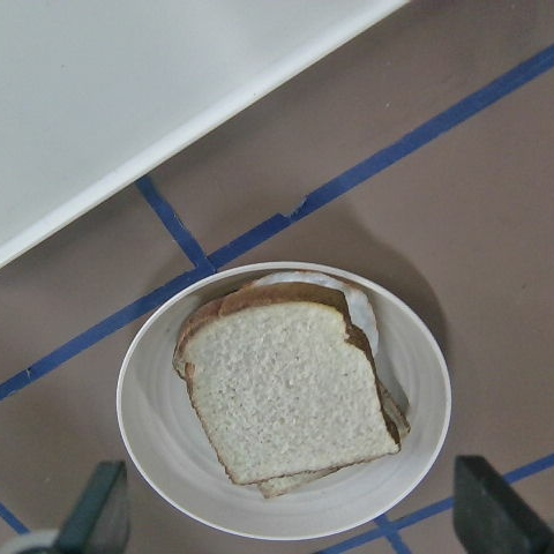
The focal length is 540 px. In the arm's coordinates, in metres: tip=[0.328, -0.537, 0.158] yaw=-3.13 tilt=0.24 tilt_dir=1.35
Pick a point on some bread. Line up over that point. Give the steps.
Bread: pixel (274, 360)
Where the gripper would land: (283, 313)
Offset right in the image ≈ -0.004 m
Offset up in the image ≈ -0.028 m
Image right, in the arm's axes = (cos(yaw), sin(yaw)) = (cos(-3.13), sin(-3.13)) = (-1.000, -0.012)
Image up, in the arm's axes = (-sin(yaw), cos(yaw)) = (0.012, -1.000)
Move = offset right × image right + offset up × image up = -0.004 × (-1.000, -0.012) + (-0.028) × (0.012, -1.000) = (0.004, 0.028) m
New position = tip + move = (0.328, -0.537) + (0.004, 0.028) = (0.332, -0.509) m
Length of the move = √(0.004² + 0.028²) = 0.028 m
Lined up before the move (within 0.02 m)? 0.028 ≥ 0.02, so no
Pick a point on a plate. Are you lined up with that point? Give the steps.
Plate: pixel (166, 443)
Where the gripper would land: (283, 313)
Offset right in the image ≈ -0.076 m
Offset up in the image ≈ -0.113 m
Image right, in the arm's axes = (cos(yaw), sin(yaw)) = (cos(-3.13), sin(-3.13)) = (-1.000, -0.012)
Image up, in the arm's axes = (-sin(yaw), cos(yaw)) = (0.012, -1.000)
Move = offset right × image right + offset up × image up = -0.076 × (-1.000, -0.012) + (-0.113) × (0.012, -1.000) = (0.075, 0.114) m
New position = tip + move = (0.328, -0.537) + (0.075, 0.114) = (0.403, -0.423) m
Length of the move = √(0.075² + 0.114²) = 0.136 m
Lined up (within 0.02 m)? 0.136 ≥ 0.02, so no
